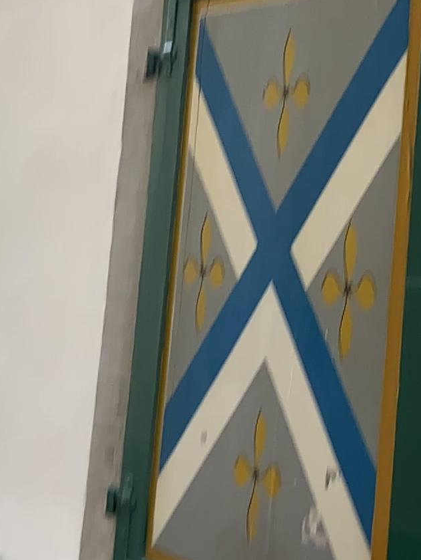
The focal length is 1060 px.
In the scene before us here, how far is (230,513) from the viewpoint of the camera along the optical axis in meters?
2.23

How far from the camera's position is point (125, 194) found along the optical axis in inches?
104

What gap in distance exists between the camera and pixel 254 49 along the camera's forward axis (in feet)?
7.52

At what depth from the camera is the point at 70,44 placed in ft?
9.44

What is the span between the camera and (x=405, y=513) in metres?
1.87

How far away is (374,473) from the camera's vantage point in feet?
6.33

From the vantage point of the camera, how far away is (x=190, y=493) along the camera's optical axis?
235cm

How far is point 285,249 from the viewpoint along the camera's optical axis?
2.16m

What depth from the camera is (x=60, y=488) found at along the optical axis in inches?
109

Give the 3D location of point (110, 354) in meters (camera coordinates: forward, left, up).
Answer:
(2.66, 0.24, -0.18)

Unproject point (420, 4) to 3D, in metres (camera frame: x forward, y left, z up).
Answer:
(1.90, -0.38, 0.51)
